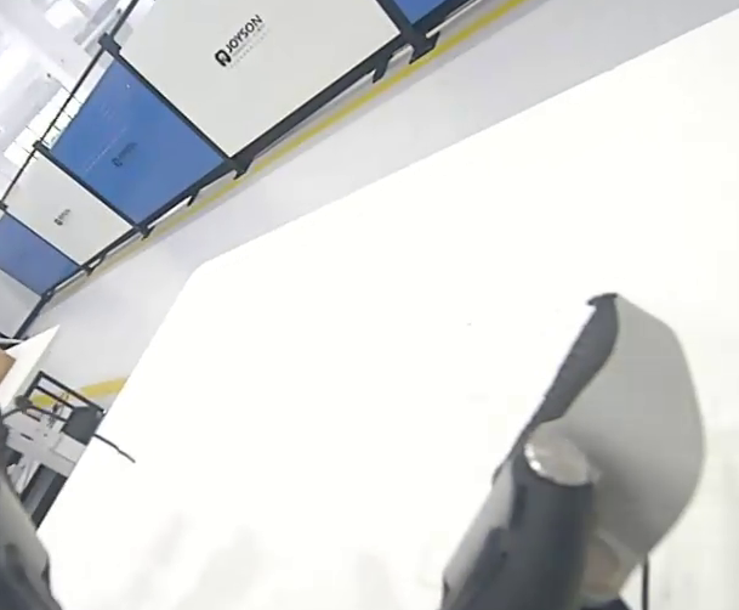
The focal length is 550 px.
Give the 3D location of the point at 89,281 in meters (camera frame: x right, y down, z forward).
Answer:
(-2.546, -0.214, 4.523)

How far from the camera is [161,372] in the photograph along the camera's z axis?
0.678 m

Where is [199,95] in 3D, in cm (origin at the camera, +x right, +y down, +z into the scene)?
(-100.8, -121.9, 300.3)

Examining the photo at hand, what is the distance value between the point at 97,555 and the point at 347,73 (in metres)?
2.685

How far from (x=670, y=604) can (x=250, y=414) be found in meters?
0.349

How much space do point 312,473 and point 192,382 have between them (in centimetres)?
26.8

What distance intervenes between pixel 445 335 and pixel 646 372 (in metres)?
0.299

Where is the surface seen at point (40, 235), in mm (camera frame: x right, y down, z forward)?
(-2997, -633, 4471)

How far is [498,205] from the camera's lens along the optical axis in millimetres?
436

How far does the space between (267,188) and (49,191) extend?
7.502ft

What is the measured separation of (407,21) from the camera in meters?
2.517

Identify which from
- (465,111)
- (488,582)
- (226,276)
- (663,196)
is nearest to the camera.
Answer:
(488,582)

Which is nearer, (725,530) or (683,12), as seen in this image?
(725,530)

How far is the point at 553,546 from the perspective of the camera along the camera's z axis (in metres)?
0.074

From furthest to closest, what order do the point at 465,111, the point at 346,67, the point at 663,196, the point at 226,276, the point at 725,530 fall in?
1. the point at 346,67
2. the point at 465,111
3. the point at 226,276
4. the point at 663,196
5. the point at 725,530

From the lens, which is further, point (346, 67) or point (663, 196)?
point (346, 67)

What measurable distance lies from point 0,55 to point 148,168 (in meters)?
2.668

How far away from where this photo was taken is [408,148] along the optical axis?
7.081 ft

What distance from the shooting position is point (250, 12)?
2.572 metres

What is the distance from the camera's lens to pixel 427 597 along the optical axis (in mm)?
286

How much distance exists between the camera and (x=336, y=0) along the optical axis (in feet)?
8.138

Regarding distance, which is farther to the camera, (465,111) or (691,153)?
(465,111)

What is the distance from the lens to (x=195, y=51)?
9.144 ft
